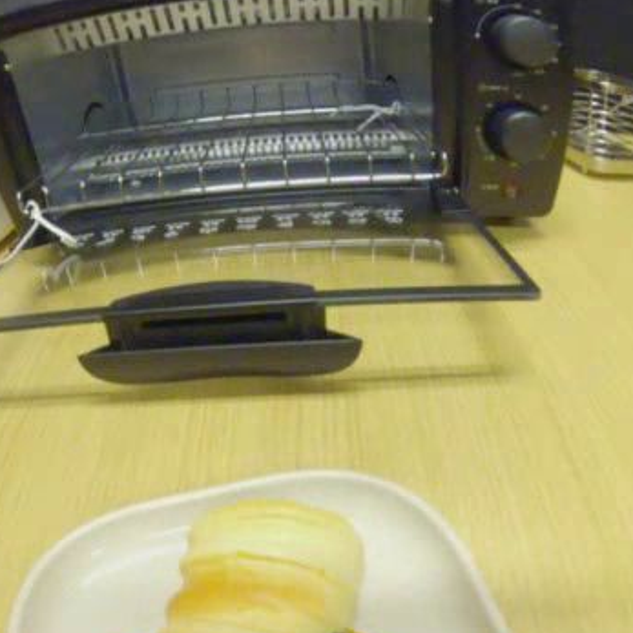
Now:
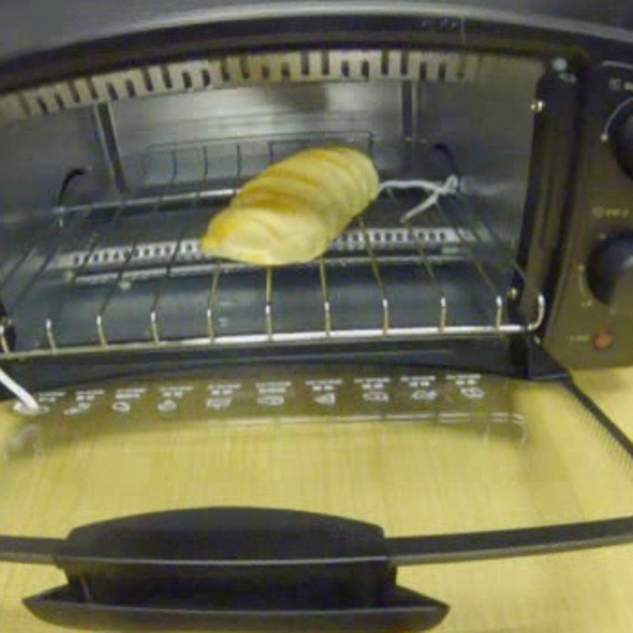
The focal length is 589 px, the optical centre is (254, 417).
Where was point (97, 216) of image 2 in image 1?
[112, 137]
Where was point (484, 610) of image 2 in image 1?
[412, 349]
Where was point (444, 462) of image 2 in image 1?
[382, 272]
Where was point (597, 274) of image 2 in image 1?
[491, 133]
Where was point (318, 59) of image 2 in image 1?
[281, 4]
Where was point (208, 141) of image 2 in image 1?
[203, 85]
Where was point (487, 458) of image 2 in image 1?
[414, 270]
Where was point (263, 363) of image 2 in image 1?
[242, 205]
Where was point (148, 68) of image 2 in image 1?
[154, 8]
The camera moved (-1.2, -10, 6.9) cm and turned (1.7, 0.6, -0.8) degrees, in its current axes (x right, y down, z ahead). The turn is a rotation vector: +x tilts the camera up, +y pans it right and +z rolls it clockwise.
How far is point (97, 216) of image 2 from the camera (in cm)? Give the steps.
In image 1: (112, 137)
Lens distortion: too large to triangulate
Estimated depth ≈ 35.7 cm
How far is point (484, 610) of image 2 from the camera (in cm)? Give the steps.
In image 1: (412, 349)
Lens distortion: too large to triangulate
Estimated depth ≈ 17.9 cm
